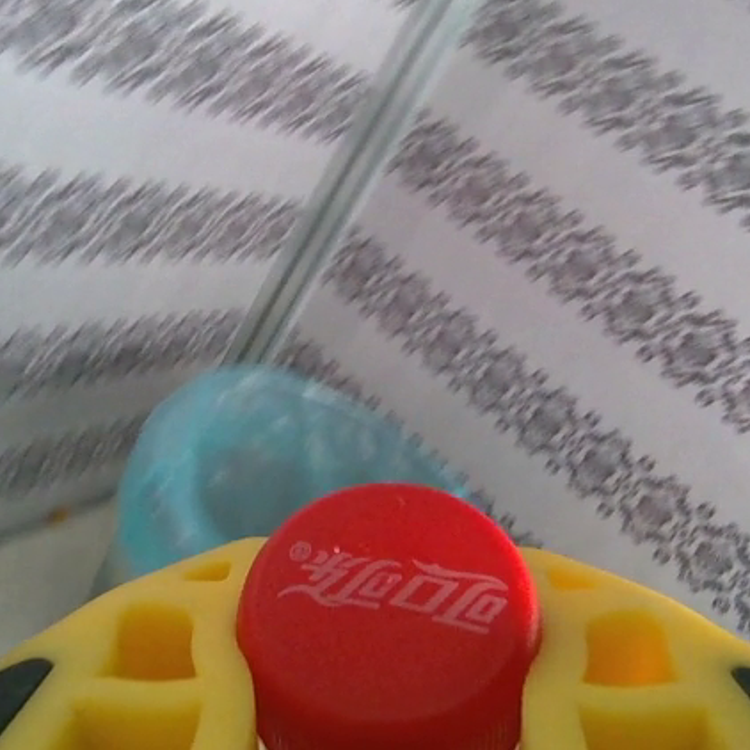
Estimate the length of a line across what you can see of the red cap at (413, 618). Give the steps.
True span ~ 3.1 cm
Edges: (239, 618), (539, 618)
Apparent span = 539 - 239 = 300 px
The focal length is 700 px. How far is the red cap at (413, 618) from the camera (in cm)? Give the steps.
Depth = focal length * true span / apparent span = 700 * 3.1 / 300 = 7.2 cm
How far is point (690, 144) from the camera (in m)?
0.562
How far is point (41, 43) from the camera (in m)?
0.389
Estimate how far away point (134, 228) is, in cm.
54.3
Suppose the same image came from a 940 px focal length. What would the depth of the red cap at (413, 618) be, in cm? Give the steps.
Depth = focal length * true span / apparent span = 940 * 3.1 / 300 = 9.7 cm
